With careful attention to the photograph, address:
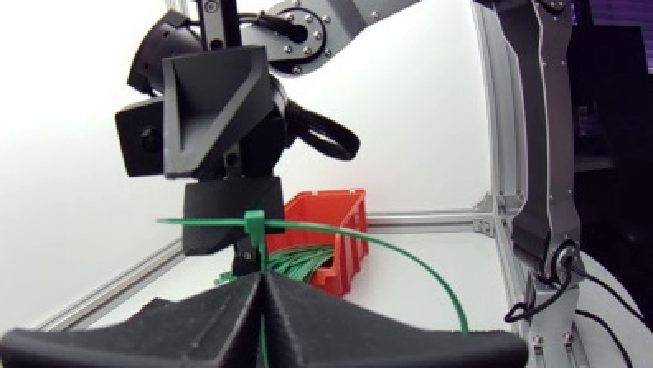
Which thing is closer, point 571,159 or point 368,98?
point 571,159

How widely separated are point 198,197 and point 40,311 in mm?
576

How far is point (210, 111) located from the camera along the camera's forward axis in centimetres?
15.9

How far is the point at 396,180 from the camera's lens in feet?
2.732

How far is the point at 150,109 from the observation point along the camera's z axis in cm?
19.6

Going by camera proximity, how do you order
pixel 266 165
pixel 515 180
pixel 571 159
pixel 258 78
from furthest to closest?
pixel 515 180 → pixel 571 159 → pixel 266 165 → pixel 258 78

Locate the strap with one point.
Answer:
(421,259)

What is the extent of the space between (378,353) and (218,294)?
47mm

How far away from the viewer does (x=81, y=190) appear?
603 mm

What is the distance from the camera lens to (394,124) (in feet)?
2.621

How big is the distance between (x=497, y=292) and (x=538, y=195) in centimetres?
22.8

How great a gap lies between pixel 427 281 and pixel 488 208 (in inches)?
10.25

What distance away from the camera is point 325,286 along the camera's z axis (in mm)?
565

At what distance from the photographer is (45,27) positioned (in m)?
0.505

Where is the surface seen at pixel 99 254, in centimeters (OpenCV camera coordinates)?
(-44.4, 14.5, 63.4)

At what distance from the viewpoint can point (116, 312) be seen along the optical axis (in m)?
0.587

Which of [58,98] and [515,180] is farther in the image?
[515,180]

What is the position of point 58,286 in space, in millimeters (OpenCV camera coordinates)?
(-478, 192, 533)
